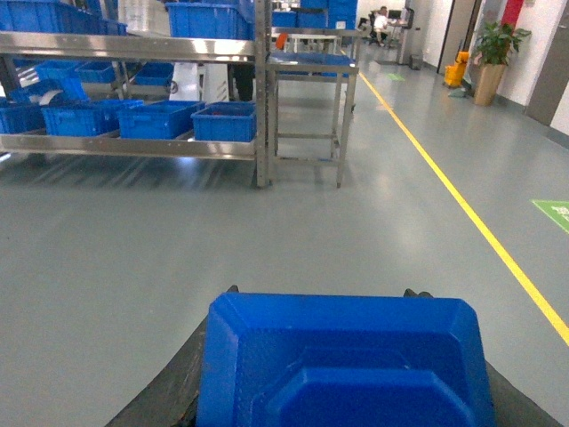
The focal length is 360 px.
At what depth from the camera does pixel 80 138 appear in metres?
2.139

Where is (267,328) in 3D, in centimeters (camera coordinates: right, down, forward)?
(-0.4, 1.8, 6.1)

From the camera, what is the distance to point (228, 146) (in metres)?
2.167

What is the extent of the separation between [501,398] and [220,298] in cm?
5.2

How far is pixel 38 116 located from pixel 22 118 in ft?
0.389

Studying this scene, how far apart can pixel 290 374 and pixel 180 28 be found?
213.8cm

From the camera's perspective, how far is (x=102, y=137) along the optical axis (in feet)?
7.029

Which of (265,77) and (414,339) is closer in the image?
(414,339)

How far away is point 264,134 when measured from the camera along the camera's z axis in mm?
2268

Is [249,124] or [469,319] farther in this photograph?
[249,124]

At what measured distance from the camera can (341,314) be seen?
0.209 feet

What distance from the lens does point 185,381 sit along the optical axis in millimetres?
64

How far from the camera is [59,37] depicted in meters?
1.854

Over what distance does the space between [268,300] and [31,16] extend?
96.40 inches

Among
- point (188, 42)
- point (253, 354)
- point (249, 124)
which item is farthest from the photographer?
point (249, 124)

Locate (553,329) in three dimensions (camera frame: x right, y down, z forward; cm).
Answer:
(105.4, 43.4, 143.9)

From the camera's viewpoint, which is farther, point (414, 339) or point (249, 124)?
point (249, 124)

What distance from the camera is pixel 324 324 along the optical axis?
62 mm

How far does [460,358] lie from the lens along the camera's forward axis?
0.198ft

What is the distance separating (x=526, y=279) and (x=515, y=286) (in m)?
0.101

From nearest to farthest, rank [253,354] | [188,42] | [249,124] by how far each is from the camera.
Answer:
[253,354] < [188,42] < [249,124]

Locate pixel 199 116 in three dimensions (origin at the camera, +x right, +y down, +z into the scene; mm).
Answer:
(-545, -621, 2109)
